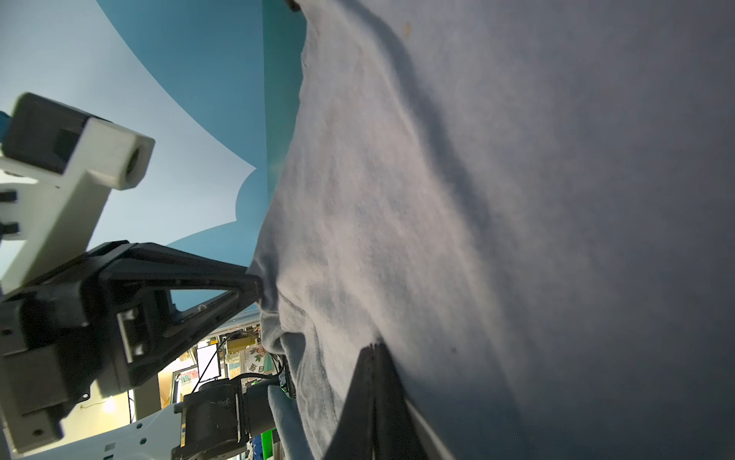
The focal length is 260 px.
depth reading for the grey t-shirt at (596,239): 0.044 m
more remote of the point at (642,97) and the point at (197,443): The point at (197,443)
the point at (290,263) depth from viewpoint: 0.145 m
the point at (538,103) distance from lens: 0.046 m
